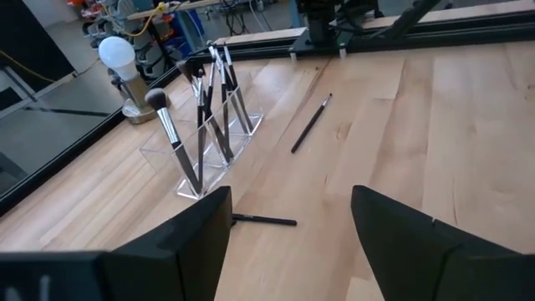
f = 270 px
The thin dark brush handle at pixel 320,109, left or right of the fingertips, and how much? Right: 0.066 metres
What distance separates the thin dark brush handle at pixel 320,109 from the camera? 0.411 metres
